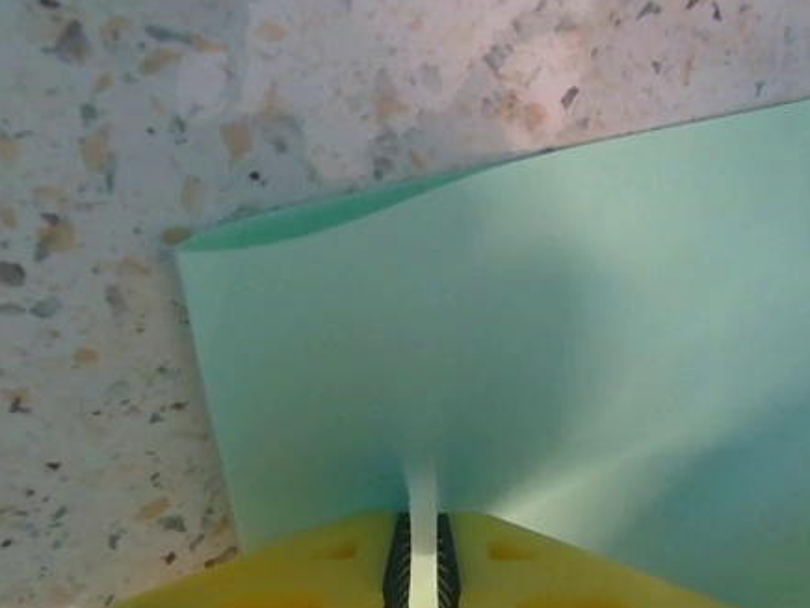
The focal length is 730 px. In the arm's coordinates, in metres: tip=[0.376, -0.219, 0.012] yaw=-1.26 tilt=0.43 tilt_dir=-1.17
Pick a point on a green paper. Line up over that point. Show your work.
Green paper: pixel (561, 337)
Going straight down, the gripper lands at: (417, 536)
Gap right in the picture ≈ 0.019 m
Gap up in the picture ≈ 0.026 m
Picture right, in the arm's axes = (cos(yaw), sin(yaw)) = (cos(-1.26), sin(-1.26)) = (0.306, -0.952)
Picture up, in the arm's axes = (-sin(yaw), cos(yaw)) = (0.952, 0.306)
Move = gap right · picture right + gap up · picture up = 0.019 · (0.306, -0.952) + 0.026 · (0.952, 0.306) = (0.031, -0.010) m
Goal = tip + move = (0.376, -0.219) + (0.031, -0.010) = (0.407, -0.229) m
Distance to move = √(0.031² + (-0.010)²) = 0.033 m
Lined up before moving (within 0.02 m)? 0.033 ≥ 0.02, so no
